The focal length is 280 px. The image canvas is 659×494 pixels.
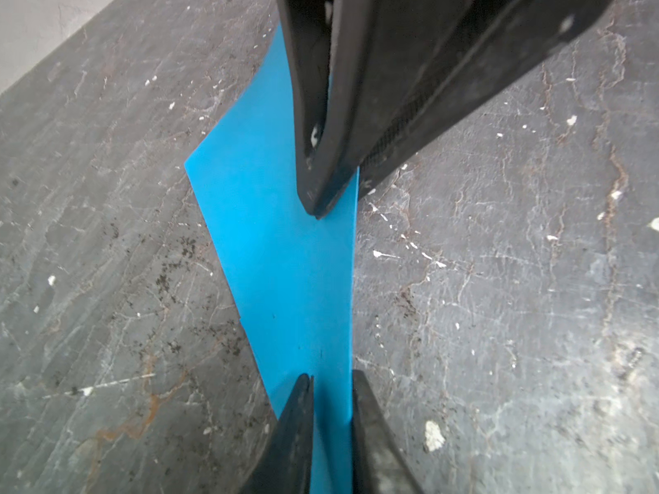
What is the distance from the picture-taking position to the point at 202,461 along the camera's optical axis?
109mm

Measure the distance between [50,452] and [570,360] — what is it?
211 mm

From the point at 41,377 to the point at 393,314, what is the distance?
0.18 metres

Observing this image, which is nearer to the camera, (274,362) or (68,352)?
(274,362)

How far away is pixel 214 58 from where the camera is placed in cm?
22.8

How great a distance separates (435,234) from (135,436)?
0.494 feet

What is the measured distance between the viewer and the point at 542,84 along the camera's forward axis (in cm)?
14.0

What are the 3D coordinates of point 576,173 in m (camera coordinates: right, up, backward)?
(0.107, 0.030, -0.118)

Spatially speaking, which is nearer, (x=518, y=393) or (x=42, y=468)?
(x=518, y=393)

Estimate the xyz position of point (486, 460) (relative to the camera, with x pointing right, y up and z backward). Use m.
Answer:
(0.050, -0.063, -0.090)

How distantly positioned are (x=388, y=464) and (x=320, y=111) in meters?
0.09

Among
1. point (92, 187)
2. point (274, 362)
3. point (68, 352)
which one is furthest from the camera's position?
point (92, 187)

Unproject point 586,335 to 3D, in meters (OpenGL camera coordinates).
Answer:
(0.088, -0.028, -0.096)

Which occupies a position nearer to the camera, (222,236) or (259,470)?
(259,470)

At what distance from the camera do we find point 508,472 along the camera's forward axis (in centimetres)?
8.8

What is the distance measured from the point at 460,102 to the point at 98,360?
181mm

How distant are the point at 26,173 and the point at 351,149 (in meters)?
0.30

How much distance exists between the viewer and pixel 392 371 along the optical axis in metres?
0.11

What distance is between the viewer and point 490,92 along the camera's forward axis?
5.9cm

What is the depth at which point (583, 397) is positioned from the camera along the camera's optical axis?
9.0 centimetres

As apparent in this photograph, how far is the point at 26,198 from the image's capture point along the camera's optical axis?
209mm

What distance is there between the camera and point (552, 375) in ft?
0.31

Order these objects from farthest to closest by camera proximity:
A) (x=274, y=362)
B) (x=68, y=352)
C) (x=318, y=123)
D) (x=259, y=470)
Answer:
(x=68, y=352) > (x=274, y=362) > (x=318, y=123) > (x=259, y=470)
